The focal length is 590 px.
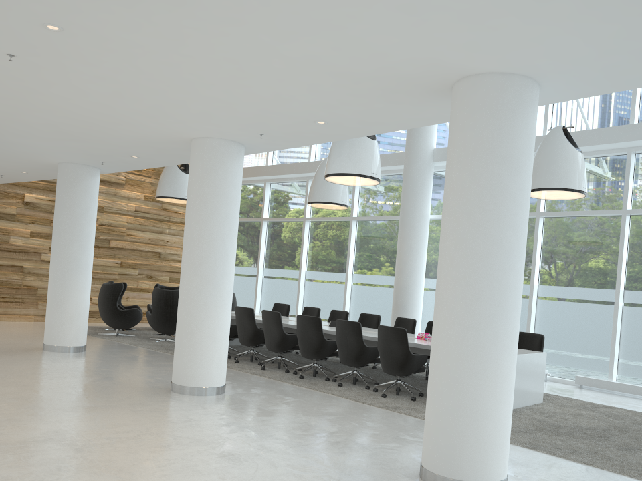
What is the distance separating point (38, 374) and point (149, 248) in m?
8.97

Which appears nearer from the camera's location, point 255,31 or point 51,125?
point 255,31

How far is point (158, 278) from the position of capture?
1656 centimetres

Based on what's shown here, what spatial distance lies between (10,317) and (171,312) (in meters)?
4.59

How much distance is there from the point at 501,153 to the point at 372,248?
33.2 ft

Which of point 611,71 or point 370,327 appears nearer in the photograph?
point 611,71

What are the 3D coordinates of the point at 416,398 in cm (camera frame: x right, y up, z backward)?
(131, -216, -794)

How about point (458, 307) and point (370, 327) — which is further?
point (370, 327)

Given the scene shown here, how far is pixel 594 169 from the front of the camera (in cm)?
1101

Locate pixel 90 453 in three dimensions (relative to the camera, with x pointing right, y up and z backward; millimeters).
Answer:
(-1783, -1646, -4491)

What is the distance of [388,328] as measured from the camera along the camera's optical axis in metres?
7.88

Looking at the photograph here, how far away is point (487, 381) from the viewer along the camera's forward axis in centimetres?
425

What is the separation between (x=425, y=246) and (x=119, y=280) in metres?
8.22

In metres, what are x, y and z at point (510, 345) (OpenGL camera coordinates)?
(1.41, -0.78, -4.34)

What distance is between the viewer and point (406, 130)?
14199mm

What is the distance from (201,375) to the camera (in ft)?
23.0

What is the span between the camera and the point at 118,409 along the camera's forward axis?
19.7 feet

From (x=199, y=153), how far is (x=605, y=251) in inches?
296

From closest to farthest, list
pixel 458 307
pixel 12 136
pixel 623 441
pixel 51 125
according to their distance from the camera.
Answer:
1. pixel 458 307
2. pixel 623 441
3. pixel 51 125
4. pixel 12 136

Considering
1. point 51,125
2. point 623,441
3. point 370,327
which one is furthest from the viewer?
point 370,327

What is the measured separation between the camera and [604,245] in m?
10.7

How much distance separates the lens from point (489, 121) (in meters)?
4.41

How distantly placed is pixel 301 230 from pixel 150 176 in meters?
4.40
